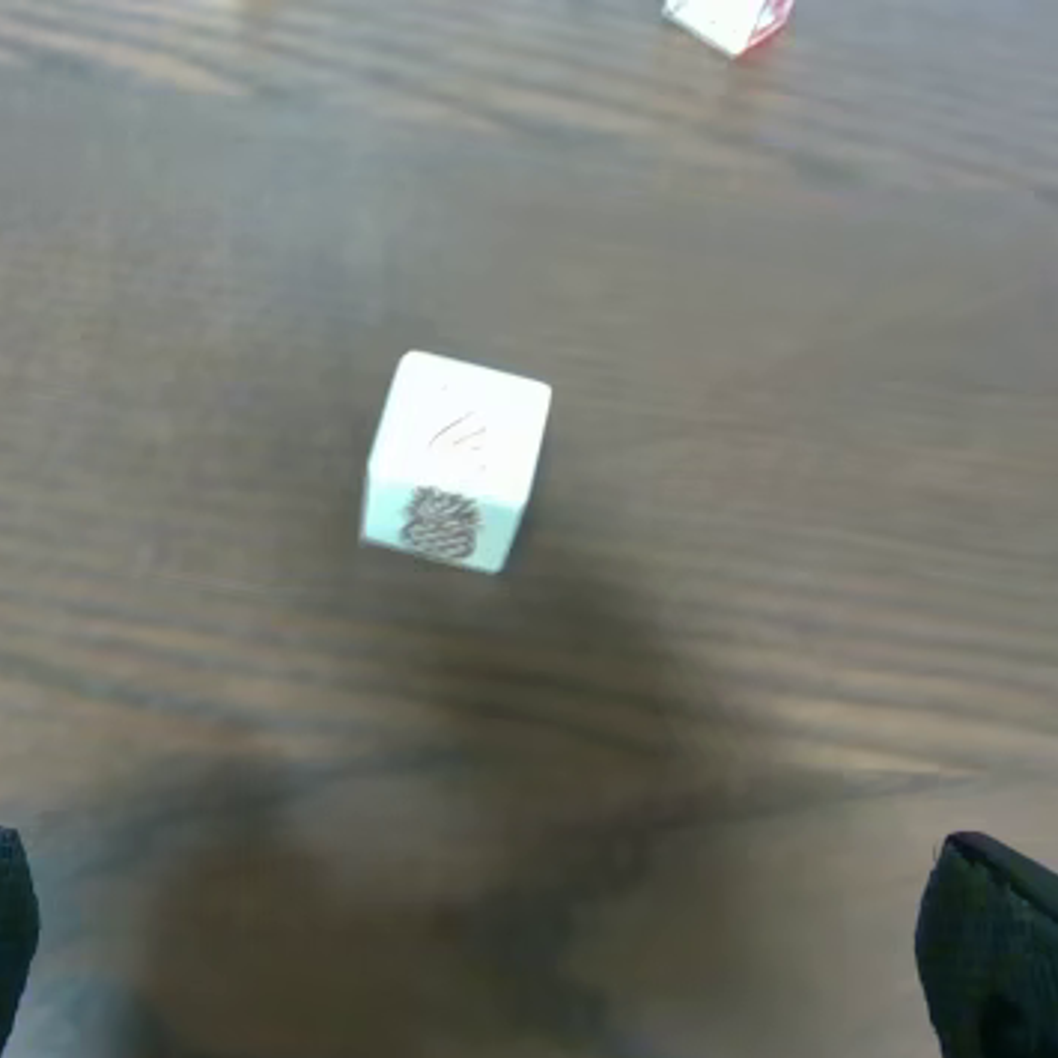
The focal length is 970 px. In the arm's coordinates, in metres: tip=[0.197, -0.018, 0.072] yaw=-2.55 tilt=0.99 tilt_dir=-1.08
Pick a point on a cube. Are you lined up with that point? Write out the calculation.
Cube: pixel (466, 412)
Spot straight below the gripper: (386, 973)
Gap right in the picture ≈ 0.006 m
Gap up in the picture ≈ 0.096 m
Picture right, in the arm's axes = (cos(yaw), sin(yaw)) = (cos(-2.55), sin(-2.55)) = (-0.830, -0.558)
Picture up, in the arm's axes = (-sin(yaw), cos(yaw)) = (0.558, -0.830)
Move = gap right * picture right + gap up * picture up = 0.006 * (-0.830, -0.558) + 0.096 * (0.558, -0.830) = (0.049, -0.083) m
New position = tip + move = (0.197, -0.018) + (0.049, -0.083) = (0.246, -0.101) m
Distance to move = sqrt(0.049^2 + (-0.083)^2) = 0.096 m
Lined up (within 0.02 m)? 0.096 >= 0.02, so no
